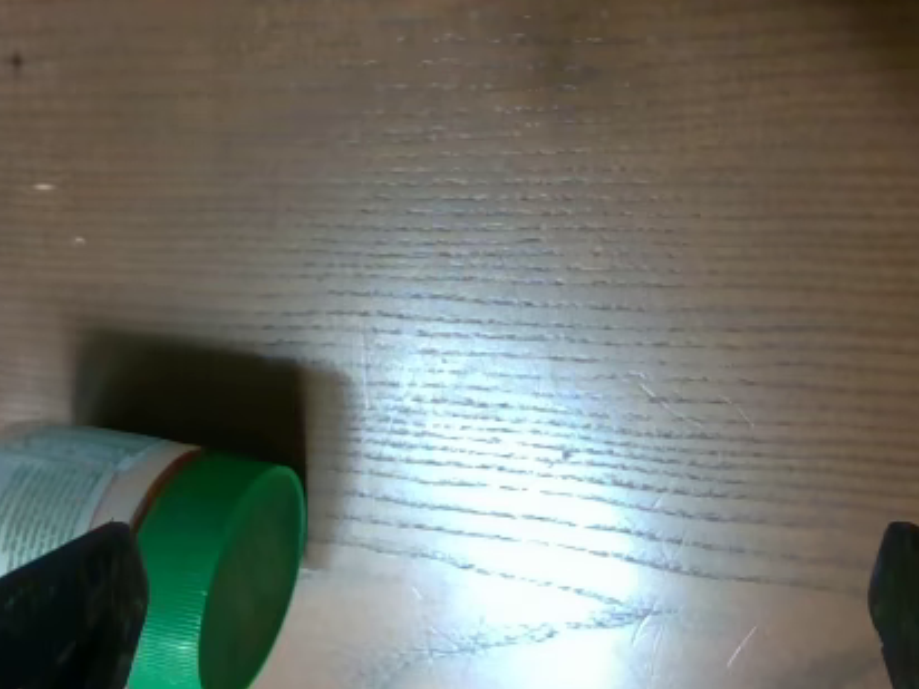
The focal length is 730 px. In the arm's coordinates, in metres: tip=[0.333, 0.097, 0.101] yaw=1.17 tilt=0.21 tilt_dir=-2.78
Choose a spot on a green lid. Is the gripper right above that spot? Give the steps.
Green lid: at (224, 525)
Where the gripper would land: (558, 340)
Error right in the picture ≈ -0.081 m
Error up in the picture ≈ -0.041 m
Picture right, in the arm's axes = (cos(yaw), sin(yaw)) = (cos(1.17), sin(1.17)) = (0.390, 0.921)
Picture up, in the arm's axes = (-sin(yaw), cos(yaw)) = (-0.921, 0.390)
Move = error right * picture right + error up * picture up = -0.081 * (0.390, 0.921) + (-0.041) * (-0.921, 0.390) = (0.006, -0.091) m
Target = tip + move = (0.333, 0.097) + (0.006, -0.091) = (0.339, 0.006) m
Distance to move = sqrt(0.006^2 + (-0.091)^2) = 0.091 m
Lined up (within 0.02 m)? 0.091 >= 0.02, so no
